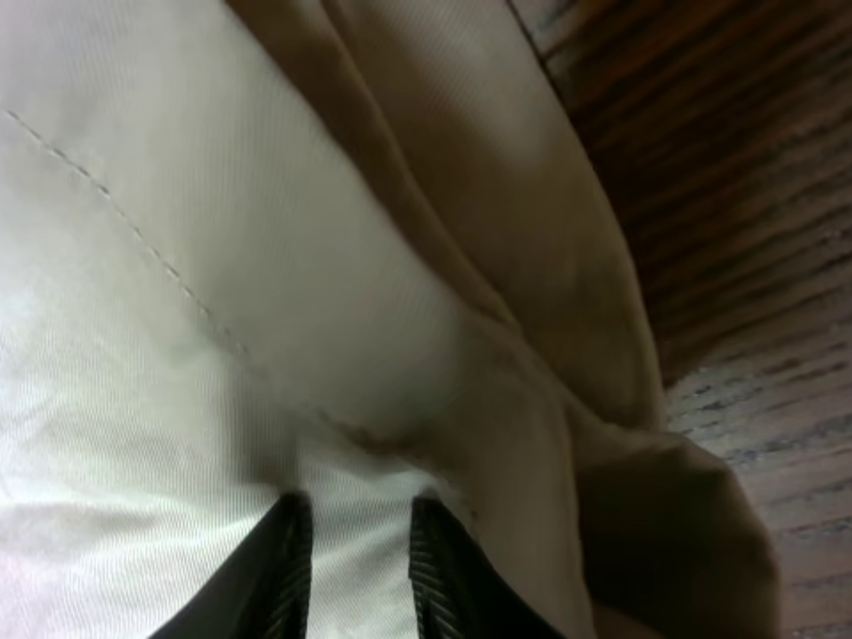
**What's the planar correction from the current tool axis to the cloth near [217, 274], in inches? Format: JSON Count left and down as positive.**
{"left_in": 0.7, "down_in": -1.8}

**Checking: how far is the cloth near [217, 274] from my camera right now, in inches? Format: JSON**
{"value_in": 3.0}

